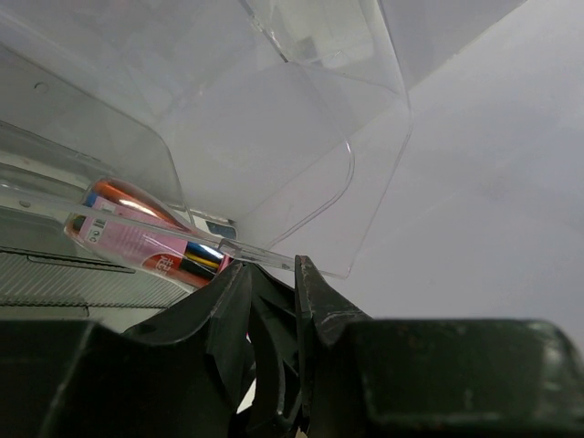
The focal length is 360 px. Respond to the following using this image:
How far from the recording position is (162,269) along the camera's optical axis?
0.236 metres

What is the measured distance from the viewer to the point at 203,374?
74 mm

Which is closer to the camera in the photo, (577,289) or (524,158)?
(577,289)

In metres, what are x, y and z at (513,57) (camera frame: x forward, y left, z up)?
(0.682, -0.440, 0.319)

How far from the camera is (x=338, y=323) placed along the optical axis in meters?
0.077

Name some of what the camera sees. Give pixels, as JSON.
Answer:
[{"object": "tube", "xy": [137, 235]}]

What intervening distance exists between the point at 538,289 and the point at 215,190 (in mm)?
612

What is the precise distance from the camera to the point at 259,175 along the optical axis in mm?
752

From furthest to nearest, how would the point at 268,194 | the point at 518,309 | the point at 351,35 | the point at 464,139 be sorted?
the point at 268,194 > the point at 464,139 > the point at 518,309 > the point at 351,35

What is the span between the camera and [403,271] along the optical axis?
2.336 feet

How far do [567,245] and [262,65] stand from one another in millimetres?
579

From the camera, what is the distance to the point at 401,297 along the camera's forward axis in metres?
0.706

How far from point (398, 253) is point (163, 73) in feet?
1.746

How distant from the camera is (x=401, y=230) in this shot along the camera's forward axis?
28.63 inches

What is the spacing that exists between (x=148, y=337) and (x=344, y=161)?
771 mm

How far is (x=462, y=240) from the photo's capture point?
674 millimetres

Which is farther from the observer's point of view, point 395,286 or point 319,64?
point 395,286

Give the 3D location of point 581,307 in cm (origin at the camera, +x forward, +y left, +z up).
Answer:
(57.7, -48.3, -13.9)
